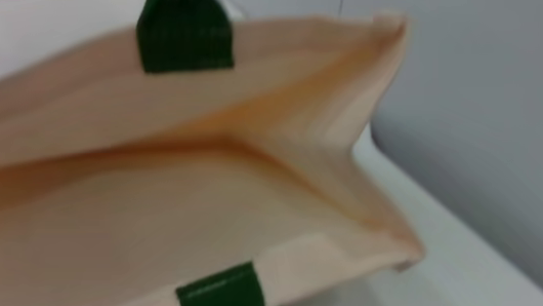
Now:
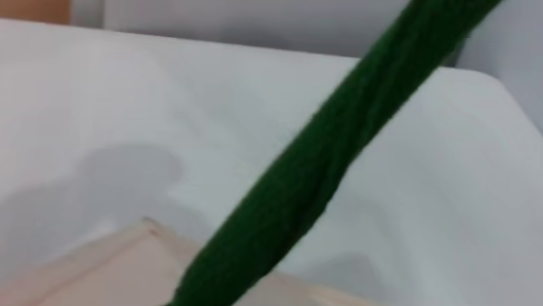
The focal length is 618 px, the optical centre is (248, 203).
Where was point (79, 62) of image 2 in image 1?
out of view
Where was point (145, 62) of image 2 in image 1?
out of view
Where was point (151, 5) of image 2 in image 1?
out of view
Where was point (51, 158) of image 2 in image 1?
out of view
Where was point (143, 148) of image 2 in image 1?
out of view
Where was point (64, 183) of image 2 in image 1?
out of view
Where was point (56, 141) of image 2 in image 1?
out of view
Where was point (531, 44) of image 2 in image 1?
out of view
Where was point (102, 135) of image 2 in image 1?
out of view
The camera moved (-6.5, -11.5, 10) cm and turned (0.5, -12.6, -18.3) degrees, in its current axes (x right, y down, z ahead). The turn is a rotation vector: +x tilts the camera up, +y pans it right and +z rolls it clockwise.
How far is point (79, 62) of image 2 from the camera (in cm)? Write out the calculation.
Same point in image 1: out of view, so can't triangulate
Depth: about 49.7 cm
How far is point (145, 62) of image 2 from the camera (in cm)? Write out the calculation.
Same point in image 1: out of view, so can't triangulate
Depth: about 51.8 cm
